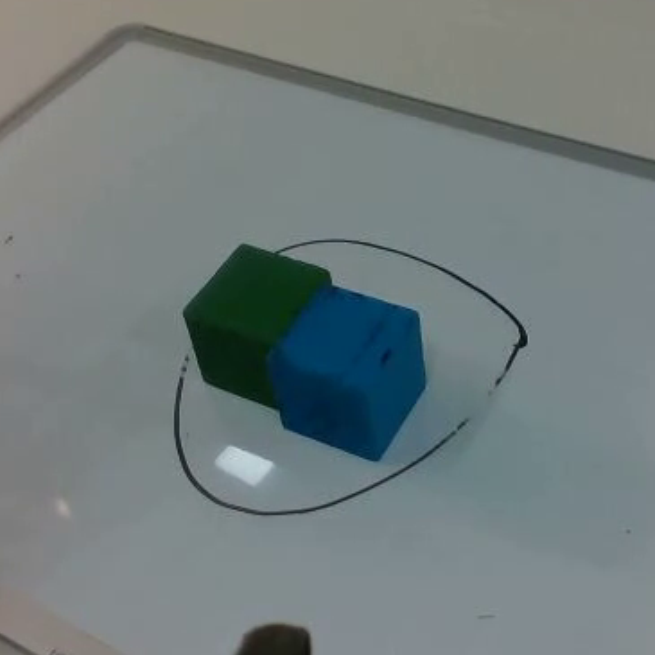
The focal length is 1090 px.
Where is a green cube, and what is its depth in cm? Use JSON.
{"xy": [241, 313], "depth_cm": 47.5}
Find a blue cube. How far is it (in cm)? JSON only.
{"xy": [349, 374], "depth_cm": 44.7}
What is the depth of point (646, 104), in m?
0.64
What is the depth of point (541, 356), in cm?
51.5
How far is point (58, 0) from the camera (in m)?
0.79
